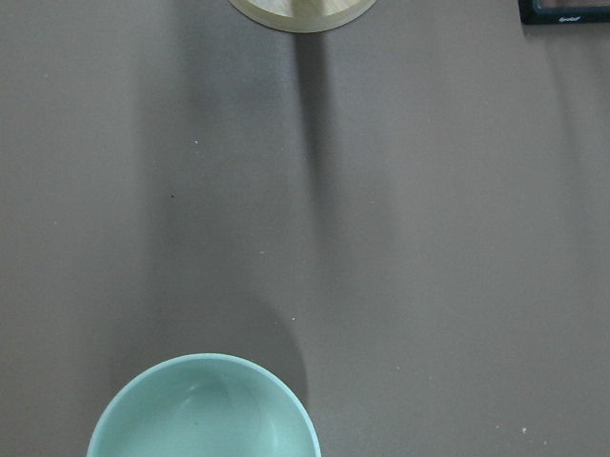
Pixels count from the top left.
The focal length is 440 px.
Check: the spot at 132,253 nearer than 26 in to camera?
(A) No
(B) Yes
(B)
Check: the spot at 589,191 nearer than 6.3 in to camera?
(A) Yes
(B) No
(B)
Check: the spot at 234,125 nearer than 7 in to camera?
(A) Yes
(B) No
(B)
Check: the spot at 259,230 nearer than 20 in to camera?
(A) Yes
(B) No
(A)
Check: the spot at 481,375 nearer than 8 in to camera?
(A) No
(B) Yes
(A)
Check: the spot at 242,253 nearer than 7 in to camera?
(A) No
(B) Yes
(A)
